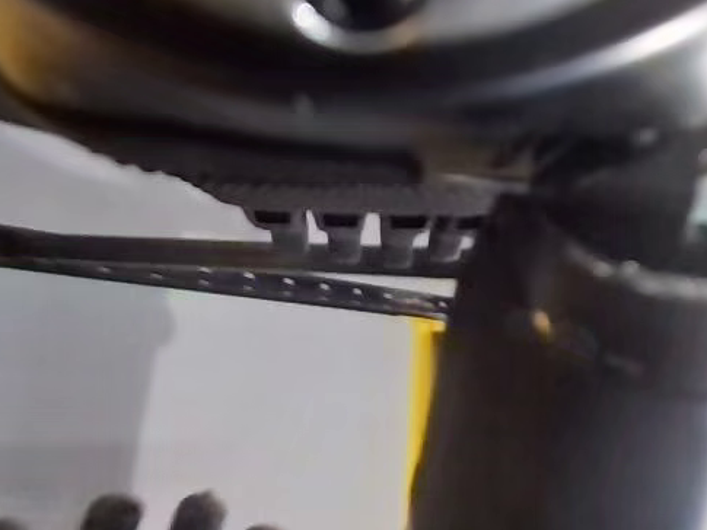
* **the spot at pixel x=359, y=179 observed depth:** 62 mm
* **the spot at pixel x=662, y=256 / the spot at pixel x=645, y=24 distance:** 24 mm
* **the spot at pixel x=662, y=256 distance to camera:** 46 mm
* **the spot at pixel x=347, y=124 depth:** 51 mm
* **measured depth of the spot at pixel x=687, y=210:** 48 mm
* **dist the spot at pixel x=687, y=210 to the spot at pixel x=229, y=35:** 53 mm
